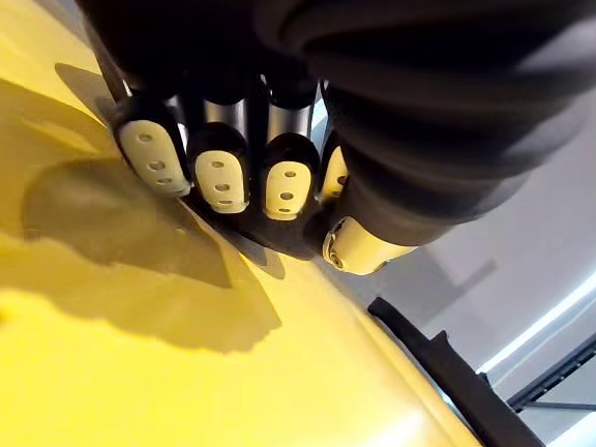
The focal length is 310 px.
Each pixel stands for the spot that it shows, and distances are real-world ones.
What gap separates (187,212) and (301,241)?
5.3cm

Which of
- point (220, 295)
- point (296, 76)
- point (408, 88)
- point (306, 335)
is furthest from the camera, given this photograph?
point (306, 335)

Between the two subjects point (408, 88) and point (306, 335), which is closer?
point (408, 88)

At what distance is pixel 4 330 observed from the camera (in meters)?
0.045

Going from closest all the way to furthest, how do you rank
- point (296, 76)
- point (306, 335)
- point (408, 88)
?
point (408, 88)
point (296, 76)
point (306, 335)

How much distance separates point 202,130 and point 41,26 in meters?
0.156

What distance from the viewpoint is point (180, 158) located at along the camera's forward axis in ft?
0.329

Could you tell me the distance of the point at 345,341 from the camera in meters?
0.177

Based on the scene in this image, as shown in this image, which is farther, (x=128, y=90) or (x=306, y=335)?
(x=306, y=335)

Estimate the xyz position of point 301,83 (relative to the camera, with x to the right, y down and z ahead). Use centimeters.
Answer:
(0.0, -3.6, 8.1)

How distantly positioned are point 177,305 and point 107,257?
2.1 cm

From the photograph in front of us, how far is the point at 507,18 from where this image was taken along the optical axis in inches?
1.69

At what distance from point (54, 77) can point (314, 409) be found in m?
0.163

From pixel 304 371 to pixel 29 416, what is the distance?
3.27 inches

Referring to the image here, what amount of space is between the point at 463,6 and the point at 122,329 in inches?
3.11

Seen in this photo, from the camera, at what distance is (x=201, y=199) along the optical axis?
0.135 metres

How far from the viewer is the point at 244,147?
96 millimetres

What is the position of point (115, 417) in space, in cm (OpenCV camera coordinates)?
(-3.0, 3.1, 4.9)

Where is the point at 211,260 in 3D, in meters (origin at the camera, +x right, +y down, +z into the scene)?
(-0.034, 0.014, 0.119)

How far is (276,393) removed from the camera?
8.7 cm

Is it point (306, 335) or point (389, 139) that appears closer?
point (389, 139)

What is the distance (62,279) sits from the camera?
0.060 meters

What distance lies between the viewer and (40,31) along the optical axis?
0.158 meters
